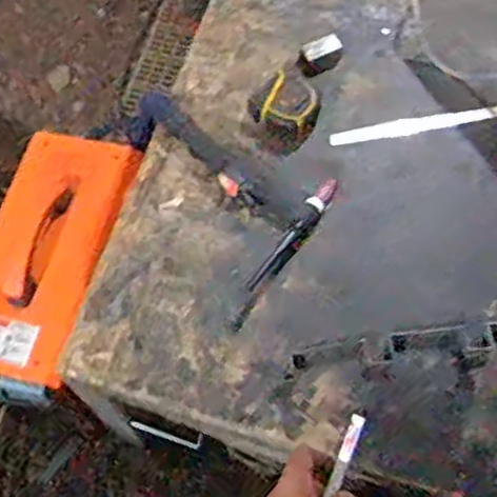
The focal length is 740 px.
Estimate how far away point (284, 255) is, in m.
0.831
